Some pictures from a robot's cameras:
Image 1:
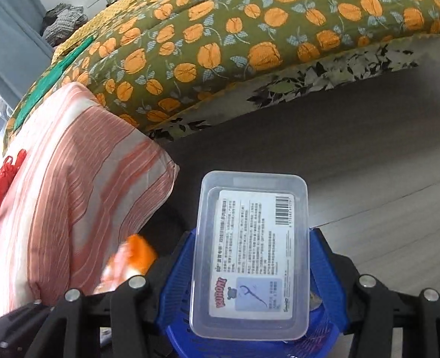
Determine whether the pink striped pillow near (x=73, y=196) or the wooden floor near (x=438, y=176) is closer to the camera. pink striped pillow
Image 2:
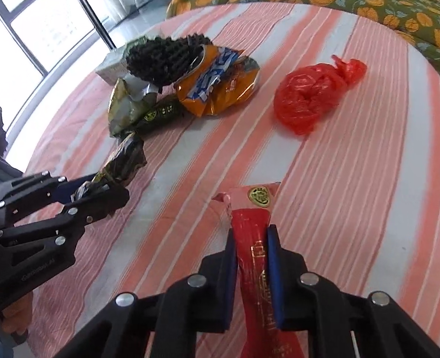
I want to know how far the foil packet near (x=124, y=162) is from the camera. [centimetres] 16.2
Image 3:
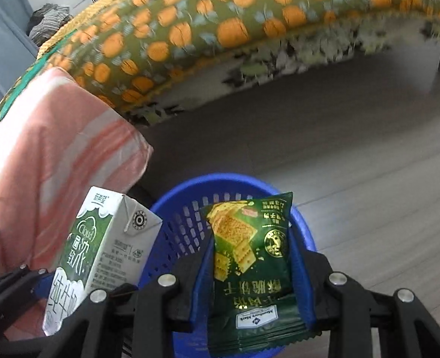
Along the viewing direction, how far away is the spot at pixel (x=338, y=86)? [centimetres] 63.8
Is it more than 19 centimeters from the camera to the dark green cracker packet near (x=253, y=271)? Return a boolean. false
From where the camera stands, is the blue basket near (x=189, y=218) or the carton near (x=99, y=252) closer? carton
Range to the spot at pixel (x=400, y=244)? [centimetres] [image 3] 37.3
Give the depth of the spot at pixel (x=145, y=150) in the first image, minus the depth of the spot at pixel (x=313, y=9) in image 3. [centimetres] 14.1
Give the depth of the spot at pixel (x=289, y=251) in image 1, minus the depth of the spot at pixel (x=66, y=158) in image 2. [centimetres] -17.6
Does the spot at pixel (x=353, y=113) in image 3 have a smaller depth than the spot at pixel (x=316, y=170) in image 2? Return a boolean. false
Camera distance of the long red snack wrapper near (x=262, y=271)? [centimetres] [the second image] 9.8
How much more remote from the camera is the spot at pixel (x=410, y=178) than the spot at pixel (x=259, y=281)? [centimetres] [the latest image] 32.5
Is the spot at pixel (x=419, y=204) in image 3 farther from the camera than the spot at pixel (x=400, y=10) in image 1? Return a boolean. true
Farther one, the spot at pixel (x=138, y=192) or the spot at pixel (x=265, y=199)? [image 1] spot at pixel (x=138, y=192)
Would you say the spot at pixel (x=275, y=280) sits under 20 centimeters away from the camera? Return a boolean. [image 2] true
